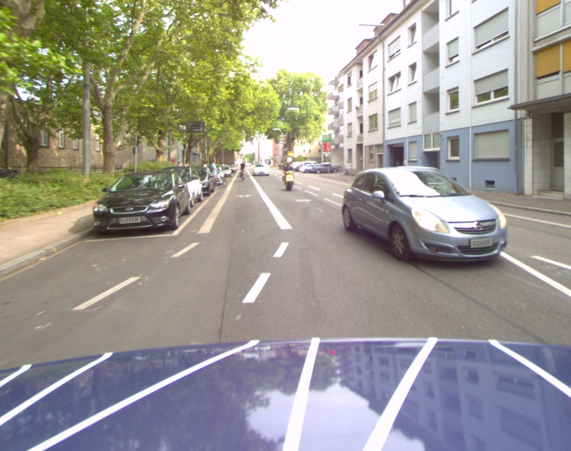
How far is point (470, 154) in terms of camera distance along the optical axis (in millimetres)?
17006

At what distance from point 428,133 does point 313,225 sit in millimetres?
15790

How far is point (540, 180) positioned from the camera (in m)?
13.3

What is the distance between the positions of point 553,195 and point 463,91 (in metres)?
7.37

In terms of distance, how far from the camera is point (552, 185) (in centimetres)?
1343

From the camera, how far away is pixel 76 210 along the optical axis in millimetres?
12473

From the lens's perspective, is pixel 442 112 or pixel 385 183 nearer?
pixel 385 183

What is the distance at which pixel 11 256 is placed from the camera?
6988 mm

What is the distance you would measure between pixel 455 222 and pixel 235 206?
988 cm

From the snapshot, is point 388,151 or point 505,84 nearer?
point 505,84

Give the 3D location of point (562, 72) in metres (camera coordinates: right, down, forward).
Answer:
(10.51, -5.68, 11.40)

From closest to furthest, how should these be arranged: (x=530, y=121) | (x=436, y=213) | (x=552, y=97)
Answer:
(x=436, y=213), (x=552, y=97), (x=530, y=121)

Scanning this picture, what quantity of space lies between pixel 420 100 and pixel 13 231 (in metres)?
21.7

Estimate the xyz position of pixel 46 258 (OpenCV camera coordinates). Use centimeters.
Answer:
(-432, 54, 699)

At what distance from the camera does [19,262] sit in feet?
21.6

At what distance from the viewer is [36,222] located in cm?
1022

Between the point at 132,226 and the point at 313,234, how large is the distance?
3.91 meters

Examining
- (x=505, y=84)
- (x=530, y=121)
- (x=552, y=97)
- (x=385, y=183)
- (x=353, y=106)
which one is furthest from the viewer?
(x=353, y=106)

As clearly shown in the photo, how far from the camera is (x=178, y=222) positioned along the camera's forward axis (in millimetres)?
8961

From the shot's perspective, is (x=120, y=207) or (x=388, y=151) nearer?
(x=120, y=207)

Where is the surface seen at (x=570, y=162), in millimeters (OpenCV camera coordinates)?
(10493, -2245, 11577)

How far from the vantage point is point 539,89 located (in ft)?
40.9

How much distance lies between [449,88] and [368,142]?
13.7 m
